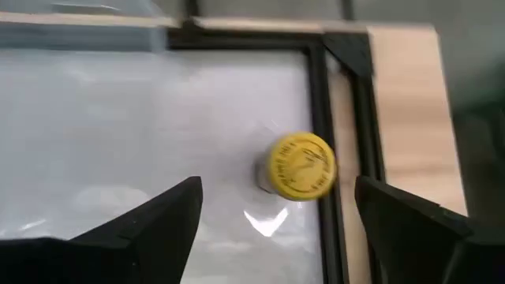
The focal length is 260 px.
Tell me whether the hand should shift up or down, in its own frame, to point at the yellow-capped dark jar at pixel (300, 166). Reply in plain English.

In gripper coordinates, pointing straight at the yellow-capped dark jar at pixel (300, 166) requires the gripper to move down.

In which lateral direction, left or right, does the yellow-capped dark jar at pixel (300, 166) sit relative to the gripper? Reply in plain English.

To center on the yellow-capped dark jar at pixel (300, 166), the arm must translate right.

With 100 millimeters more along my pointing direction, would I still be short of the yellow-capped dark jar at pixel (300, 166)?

No.

